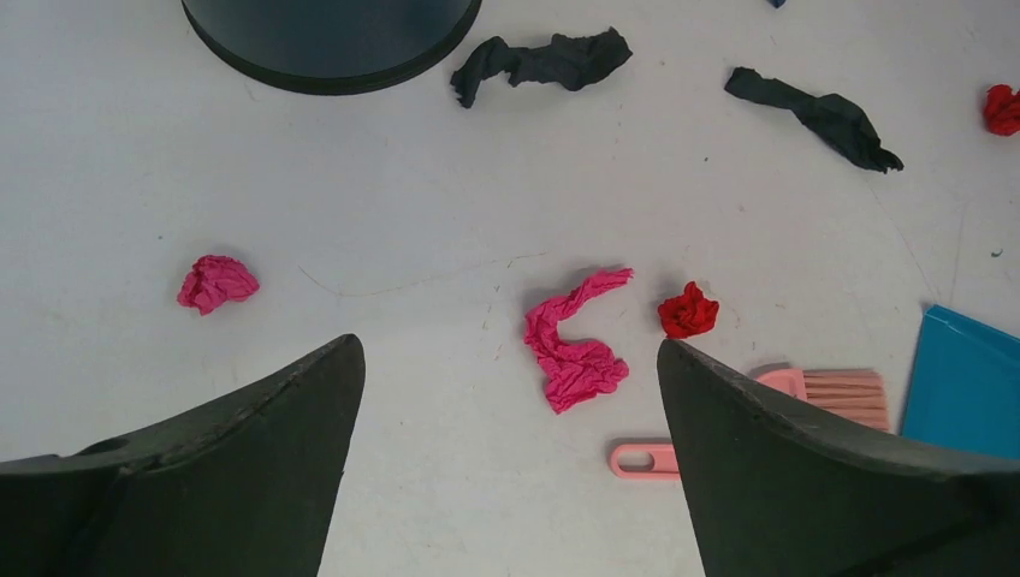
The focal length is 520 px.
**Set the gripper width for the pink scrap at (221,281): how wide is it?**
3.5 cm.

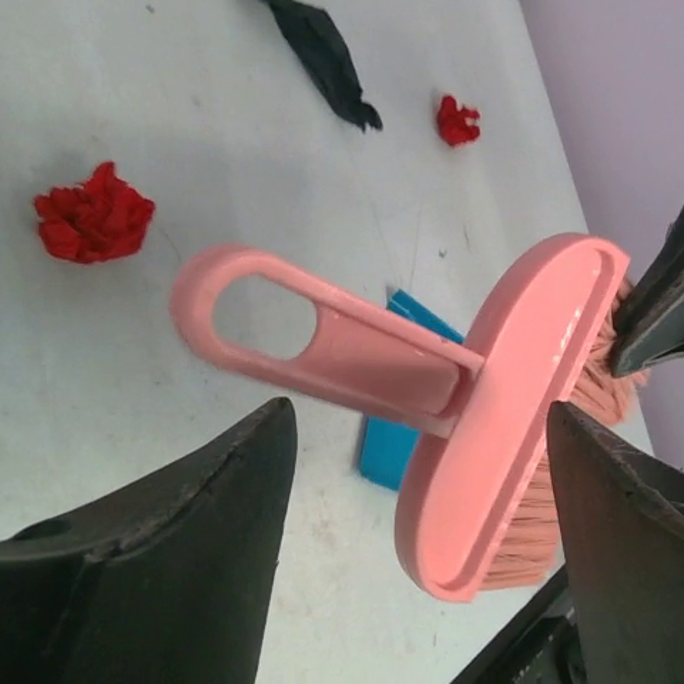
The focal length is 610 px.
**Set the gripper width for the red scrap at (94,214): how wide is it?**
3.6 cm.

